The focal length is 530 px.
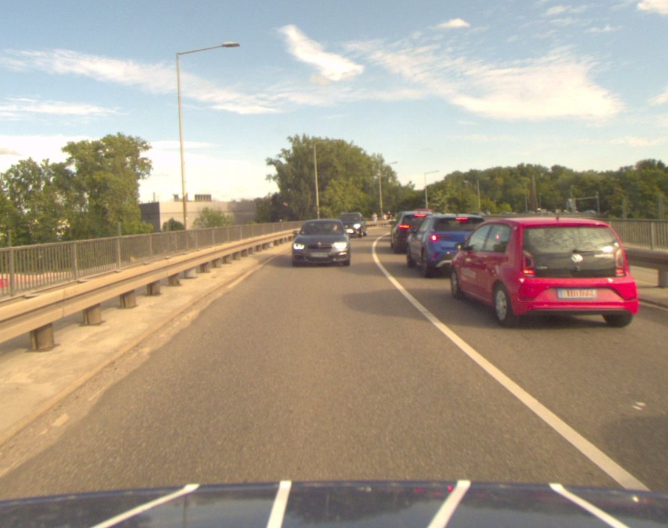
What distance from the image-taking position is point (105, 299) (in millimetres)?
6796

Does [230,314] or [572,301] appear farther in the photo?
[230,314]

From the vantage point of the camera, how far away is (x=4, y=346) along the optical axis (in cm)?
447

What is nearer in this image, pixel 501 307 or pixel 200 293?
pixel 501 307

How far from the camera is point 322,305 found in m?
9.80

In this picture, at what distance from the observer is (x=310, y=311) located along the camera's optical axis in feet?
30.1

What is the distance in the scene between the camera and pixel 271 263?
17.5 metres

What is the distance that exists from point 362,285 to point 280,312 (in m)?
3.66

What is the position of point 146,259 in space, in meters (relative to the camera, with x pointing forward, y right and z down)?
(16.34, -5.99, -0.12)

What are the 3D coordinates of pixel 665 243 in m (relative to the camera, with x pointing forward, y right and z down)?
(14.58, 8.57, -0.58)

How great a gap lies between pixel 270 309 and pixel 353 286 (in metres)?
3.21

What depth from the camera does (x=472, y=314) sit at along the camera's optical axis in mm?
9008

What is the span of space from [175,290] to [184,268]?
0.49 m

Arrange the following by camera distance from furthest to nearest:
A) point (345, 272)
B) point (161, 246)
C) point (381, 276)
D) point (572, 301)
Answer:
point (161, 246) → point (345, 272) → point (381, 276) → point (572, 301)

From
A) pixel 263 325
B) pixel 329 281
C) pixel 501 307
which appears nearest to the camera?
pixel 501 307

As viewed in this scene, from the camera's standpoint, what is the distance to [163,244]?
58.4 feet

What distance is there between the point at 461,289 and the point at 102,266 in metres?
9.14

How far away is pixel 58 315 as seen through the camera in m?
5.32

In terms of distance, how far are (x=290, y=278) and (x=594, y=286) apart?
27.0 ft

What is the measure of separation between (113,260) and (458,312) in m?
9.40

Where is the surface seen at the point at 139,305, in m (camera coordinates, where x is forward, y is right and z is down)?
(9.28, -3.50, 0.74)

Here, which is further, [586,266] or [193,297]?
[193,297]

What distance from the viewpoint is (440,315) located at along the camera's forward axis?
8877 millimetres
